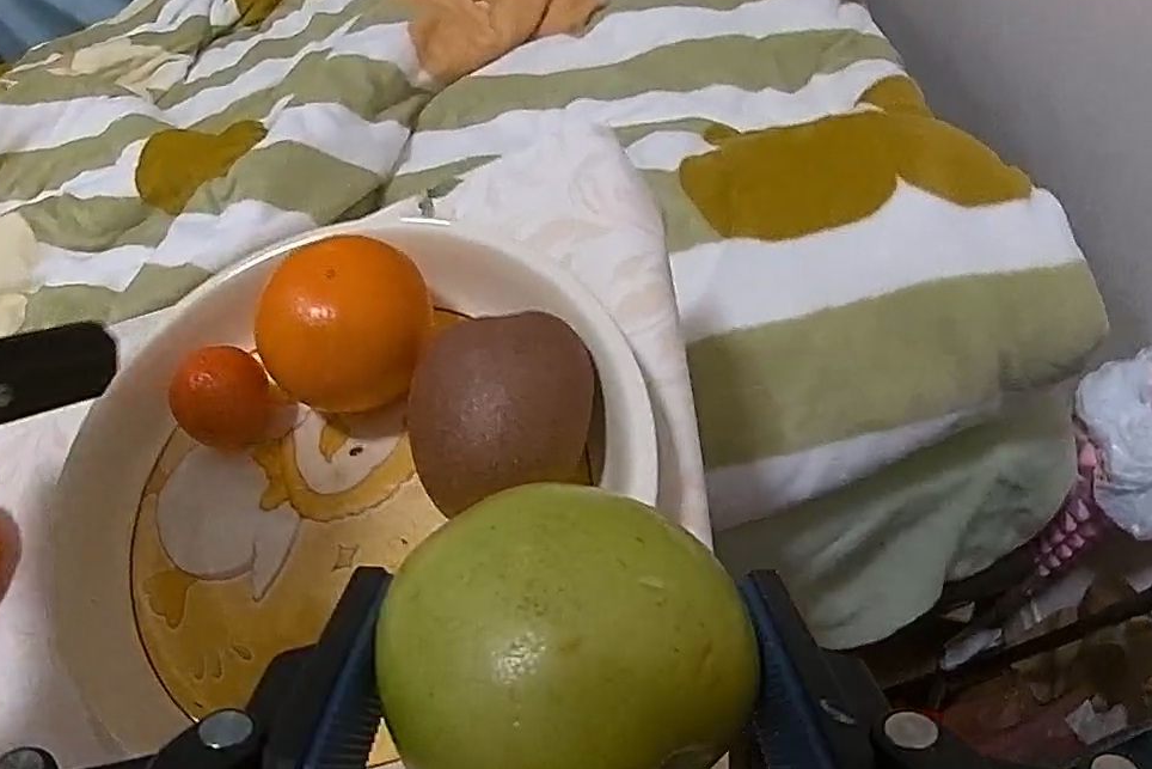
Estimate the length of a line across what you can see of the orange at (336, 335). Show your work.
Physical size ≈ 5.6 cm
Edge pixels: (310, 406), (373, 238)
Size in the image = √((373 − 310)² + (406 − 238)²) = 179 px
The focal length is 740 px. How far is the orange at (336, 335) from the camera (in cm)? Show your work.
Depth = focal length × physical size ÷ size in the image = 740 × 5.6 ÷ 179 = 23.2 cm
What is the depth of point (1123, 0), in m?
0.42
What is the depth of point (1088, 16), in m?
0.47
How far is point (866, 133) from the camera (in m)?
0.41
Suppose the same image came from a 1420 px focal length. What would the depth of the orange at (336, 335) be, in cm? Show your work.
Depth = focal length × physical size ÷ size in the image = 1420 × 5.6 ÷ 179 = 44.4 cm
